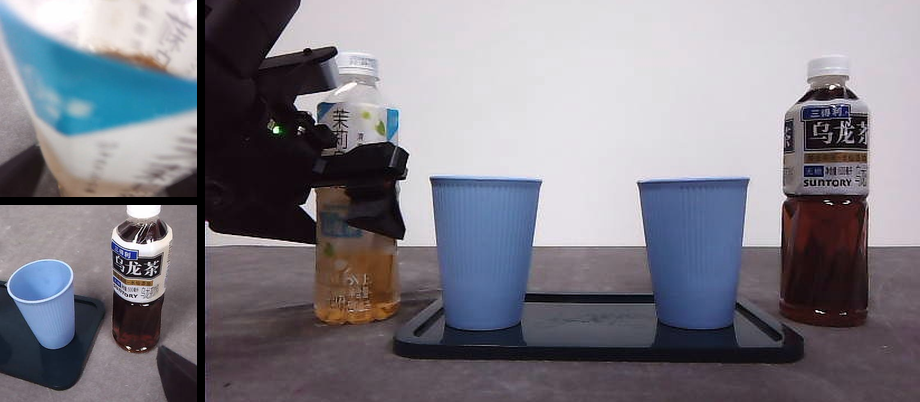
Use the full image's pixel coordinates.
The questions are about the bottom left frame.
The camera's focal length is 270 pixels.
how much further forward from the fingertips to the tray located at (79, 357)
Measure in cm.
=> Around 20.4 centimeters
